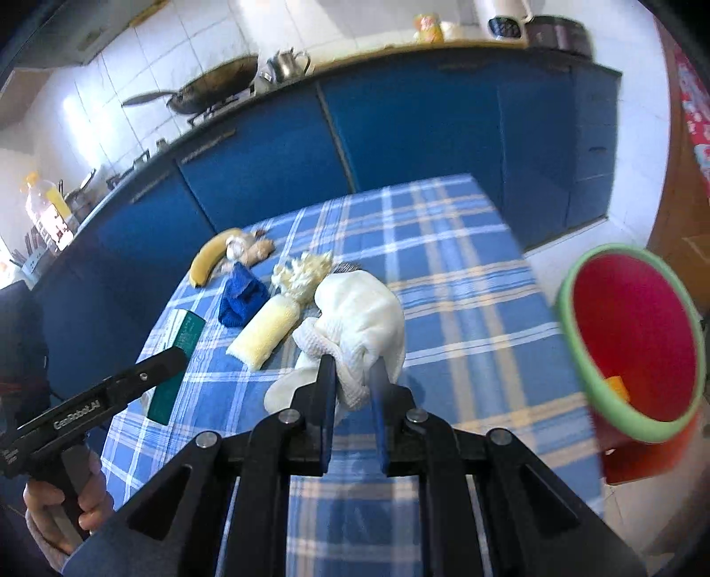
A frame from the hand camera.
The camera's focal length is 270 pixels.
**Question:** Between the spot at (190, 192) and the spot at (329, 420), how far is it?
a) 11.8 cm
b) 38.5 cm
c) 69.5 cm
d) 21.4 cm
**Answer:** c

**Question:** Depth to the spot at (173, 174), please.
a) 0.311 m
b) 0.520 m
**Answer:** b

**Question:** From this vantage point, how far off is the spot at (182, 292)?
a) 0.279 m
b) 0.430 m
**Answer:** b

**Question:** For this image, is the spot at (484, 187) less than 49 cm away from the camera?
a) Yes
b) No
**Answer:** b

